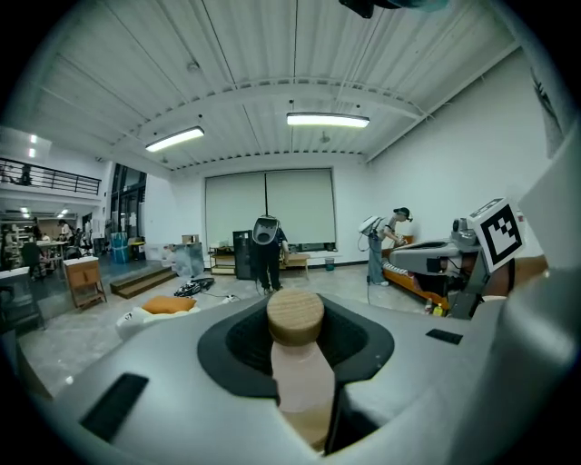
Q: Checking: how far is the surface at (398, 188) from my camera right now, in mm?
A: Roughly 2506 mm.
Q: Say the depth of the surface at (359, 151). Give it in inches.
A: Roughly 123.2 in.
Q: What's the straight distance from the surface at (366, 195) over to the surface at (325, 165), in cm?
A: Roughly 138.8 cm.
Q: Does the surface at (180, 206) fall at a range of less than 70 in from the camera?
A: No.
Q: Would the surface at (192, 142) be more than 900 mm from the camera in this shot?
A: Yes.
